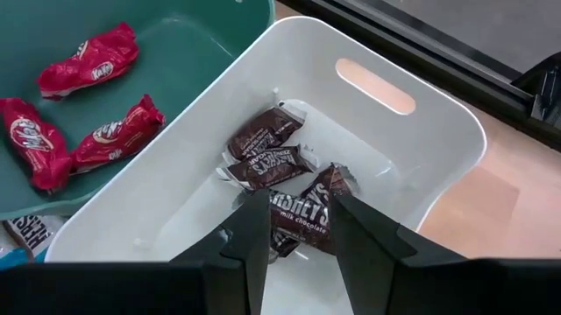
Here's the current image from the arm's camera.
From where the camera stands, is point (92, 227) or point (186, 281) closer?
Point (186, 281).
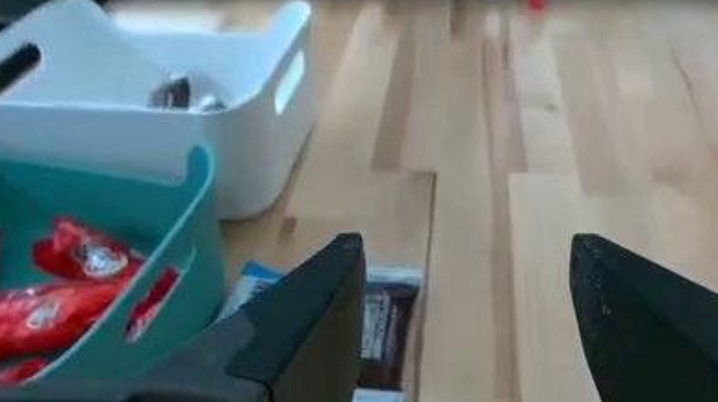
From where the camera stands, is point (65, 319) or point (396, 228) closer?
Point (65, 319).
